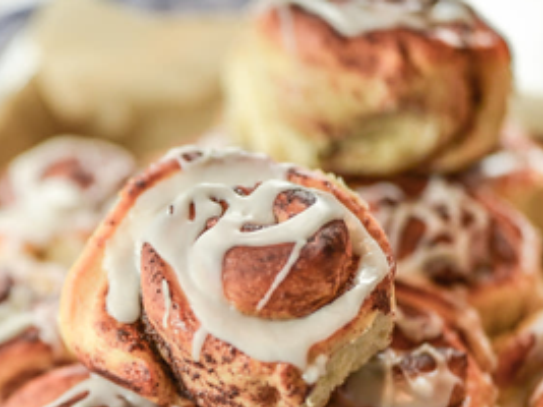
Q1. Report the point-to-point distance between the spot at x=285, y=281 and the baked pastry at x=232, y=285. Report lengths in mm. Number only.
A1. 12

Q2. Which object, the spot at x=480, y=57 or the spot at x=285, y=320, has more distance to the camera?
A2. spot at x=480, y=57

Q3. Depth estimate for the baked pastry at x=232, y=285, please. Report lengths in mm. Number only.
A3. 343

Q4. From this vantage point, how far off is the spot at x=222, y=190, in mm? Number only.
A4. 361

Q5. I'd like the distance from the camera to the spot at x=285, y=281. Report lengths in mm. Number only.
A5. 339

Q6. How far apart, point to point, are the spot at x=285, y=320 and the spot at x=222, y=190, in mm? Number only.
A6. 37

